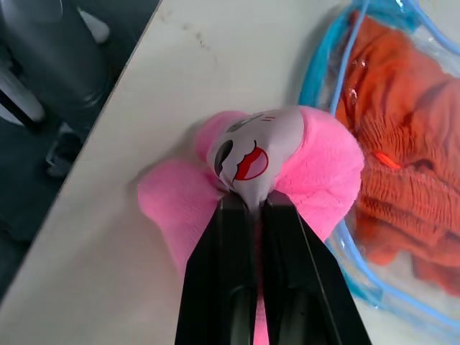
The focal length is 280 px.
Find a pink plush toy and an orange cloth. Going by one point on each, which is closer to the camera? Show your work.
Pink plush toy: at (296, 151), depth ≈ 9.5 cm
Orange cloth: at (399, 102), depth ≈ 20.9 cm
Compare the depths: 9.5 < 20.9
Closer to the camera: pink plush toy
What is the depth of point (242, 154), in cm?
9.4
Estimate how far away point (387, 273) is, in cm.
19.4
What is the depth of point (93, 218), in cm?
14.8
